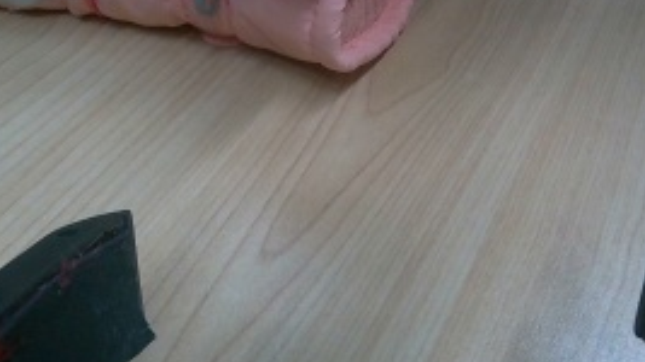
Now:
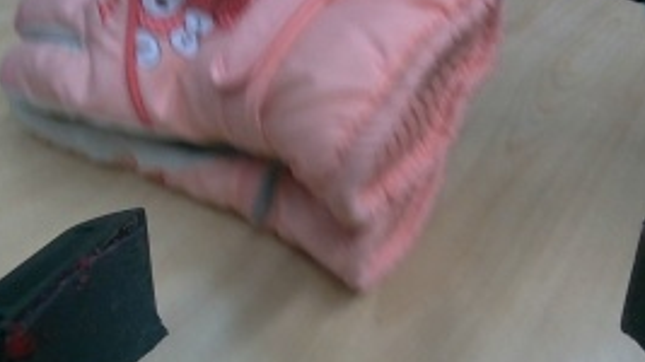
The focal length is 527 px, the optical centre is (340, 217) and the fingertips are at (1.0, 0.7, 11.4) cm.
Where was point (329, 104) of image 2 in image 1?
out of view
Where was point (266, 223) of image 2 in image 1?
[221, 20]
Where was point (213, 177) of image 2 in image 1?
out of view
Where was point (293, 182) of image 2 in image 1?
out of view
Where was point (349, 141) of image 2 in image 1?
out of view
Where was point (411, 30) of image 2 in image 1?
out of view
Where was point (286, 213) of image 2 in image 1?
out of view
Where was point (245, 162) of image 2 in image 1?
out of view
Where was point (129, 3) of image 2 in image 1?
out of view
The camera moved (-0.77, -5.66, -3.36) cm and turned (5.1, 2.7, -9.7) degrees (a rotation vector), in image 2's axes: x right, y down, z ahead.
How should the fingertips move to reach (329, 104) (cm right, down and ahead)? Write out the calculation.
In image 1: out of view, so can't triangulate
Estimated depth ≈ 16.1 cm
Right of the camera = (x − centre x) × depth ÷ focal length = (329 − 340) × 16.1 ÷ 527 = -0.3 cm
Down from the camera = (y − centre y) × depth ÷ focal length = (104 − 217) × 16.1 ÷ 527 = -3.5 cm
From the fingertips = (right, down, depth) − fingertips = (-0.3, -3.5, 16.1) − (1.0, 0.7, 11.4) = (-1.3, -4.2, 4.7) cm
Would the fingertips close on that exact spot? no
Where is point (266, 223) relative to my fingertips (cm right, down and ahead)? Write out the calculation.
In image 1: (221, 20)
Lens distortion: small
Without the rotation = (221, 20) rotated by (-5.1, -2.7, 9.7) degrees = (229, 51)
Disparity in y = 51 − 223 = -172 px
Pixels from centre = 51 − 217 = -166 px
Depth = (focal length × move down − pixels from centre × move ahead) ÷ disparity = (527 × (-5.66) − (-166) × (-3.36)) ÷ (-172) = (-2982.82 − 557.76) ÷ (-172) = -3540.58 ÷ (-172) = 20.6 cm
Right of the camera = (x − centre x) × depth ÷ focal length = (266 − 340) × 20.6 ÷ 527 = -2.9 cm
Down from the camera = (y − centre y) × depth ÷ focal length = (223 − 217) × 20.6 ÷ 527 = 0.2 cm
From the fingertips = (right, down, depth) − fingertips = (-2.9, 0.2, 20.6) − (1.0, 0.7, 11.4) = (-3.9, -0.5, 9.2) cm
Would the fingertips close on that exact spot? no
